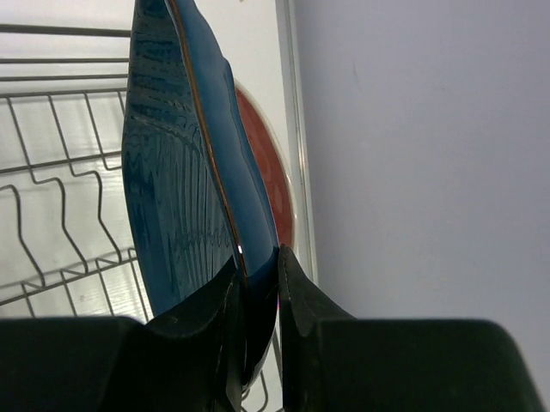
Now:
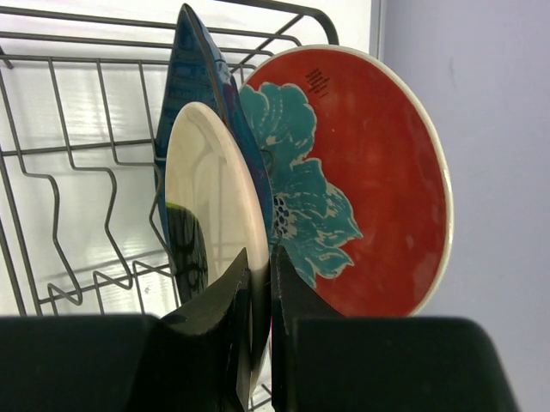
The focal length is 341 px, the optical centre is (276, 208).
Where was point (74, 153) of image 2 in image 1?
[35, 170]
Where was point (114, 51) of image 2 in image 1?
[62, 84]
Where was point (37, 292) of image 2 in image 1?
out of view
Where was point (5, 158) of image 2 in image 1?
out of view
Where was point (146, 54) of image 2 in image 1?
[90, 84]
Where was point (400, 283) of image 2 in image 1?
hidden
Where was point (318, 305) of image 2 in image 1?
on the gripper
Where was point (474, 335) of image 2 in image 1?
on the gripper
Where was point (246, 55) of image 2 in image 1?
hidden
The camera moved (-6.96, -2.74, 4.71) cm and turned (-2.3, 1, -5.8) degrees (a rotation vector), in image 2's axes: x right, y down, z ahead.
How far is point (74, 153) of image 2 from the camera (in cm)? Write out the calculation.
In image 1: (35, 170)
Lens distortion: small
Without the rotation = (35, 170) rotated by (2.3, -1, 5.8) degrees = (30, 131)
Disparity in x = 30 - 74 = -44 px
Pixels from centre = 30 - 276 = -246 px
Depth = (focal length · move right - pixels from centre · move ahead) / disparity = (341 · (-6.96) - (-246) · 4.71) / (-44) = (-2373.36 - (-1158.66)) / (-44) = -1214.7 / (-44) = 27.6 cm
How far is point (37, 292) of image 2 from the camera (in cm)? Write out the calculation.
In image 1: out of view, so can't triangulate
Depth by eye ≈ 26.4 cm
